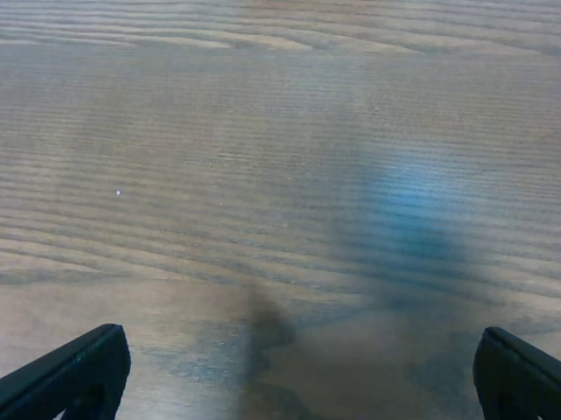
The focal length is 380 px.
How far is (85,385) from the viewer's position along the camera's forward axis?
80mm

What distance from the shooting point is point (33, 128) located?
26.3 centimetres

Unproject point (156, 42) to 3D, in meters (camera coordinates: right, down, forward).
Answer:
(-0.096, -0.129, 0.296)

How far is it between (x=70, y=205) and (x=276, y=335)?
5.73 inches

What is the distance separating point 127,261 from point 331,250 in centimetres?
10.9

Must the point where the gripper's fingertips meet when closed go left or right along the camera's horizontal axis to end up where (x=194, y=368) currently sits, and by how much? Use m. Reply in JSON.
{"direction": "left", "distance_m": 0.043}

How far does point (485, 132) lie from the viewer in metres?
0.225

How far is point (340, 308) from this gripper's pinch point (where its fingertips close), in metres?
0.092

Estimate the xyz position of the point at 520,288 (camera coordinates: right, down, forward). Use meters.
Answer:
(0.116, 0.038, 0.177)

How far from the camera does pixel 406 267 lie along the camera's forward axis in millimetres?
189

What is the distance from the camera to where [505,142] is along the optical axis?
219 millimetres

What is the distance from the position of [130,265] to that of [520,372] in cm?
18.5

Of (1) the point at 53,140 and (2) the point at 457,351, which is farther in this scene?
(1) the point at 53,140

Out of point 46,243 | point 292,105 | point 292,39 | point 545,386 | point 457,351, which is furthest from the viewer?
point 292,39

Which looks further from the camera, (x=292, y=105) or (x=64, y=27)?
(x=64, y=27)

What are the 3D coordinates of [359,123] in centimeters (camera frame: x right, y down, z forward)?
(5.0, -5.5, 23.8)

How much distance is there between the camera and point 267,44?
11.13 inches

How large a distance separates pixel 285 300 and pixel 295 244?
0.030m

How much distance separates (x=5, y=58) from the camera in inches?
11.97

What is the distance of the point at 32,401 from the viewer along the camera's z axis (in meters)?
0.065

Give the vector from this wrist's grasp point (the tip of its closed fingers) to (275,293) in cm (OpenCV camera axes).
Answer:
(-0.6, 0.8, 9.5)

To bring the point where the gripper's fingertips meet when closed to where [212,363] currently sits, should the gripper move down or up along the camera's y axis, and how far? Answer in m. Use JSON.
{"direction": "down", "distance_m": 0.038}

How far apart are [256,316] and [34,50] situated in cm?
28.2

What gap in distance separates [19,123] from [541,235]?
33.3 centimetres

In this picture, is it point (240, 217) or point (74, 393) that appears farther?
point (240, 217)

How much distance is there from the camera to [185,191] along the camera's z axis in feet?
0.739

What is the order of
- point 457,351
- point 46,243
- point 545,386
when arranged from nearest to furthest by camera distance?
1. point 545,386
2. point 457,351
3. point 46,243
